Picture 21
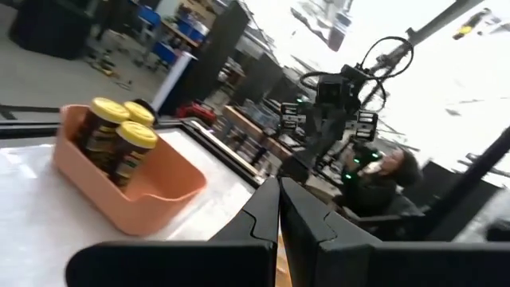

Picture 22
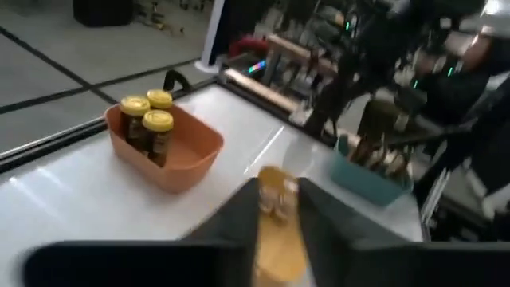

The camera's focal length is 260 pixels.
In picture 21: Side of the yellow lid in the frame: left.
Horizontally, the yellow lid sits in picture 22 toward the left.
